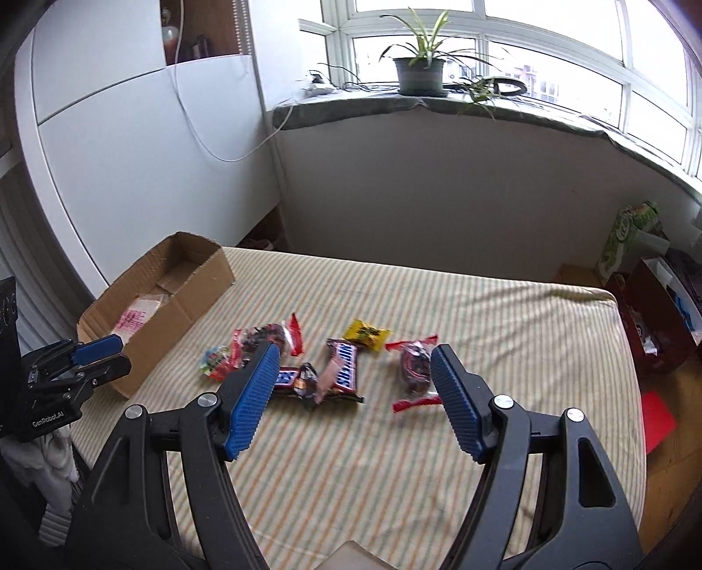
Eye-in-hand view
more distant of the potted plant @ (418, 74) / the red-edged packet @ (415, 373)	potted plant
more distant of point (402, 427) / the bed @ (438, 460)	point (402, 427)
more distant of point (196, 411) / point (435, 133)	point (435, 133)
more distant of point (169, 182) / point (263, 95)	point (263, 95)
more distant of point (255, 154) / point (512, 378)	point (255, 154)
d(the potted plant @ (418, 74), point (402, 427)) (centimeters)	75.7
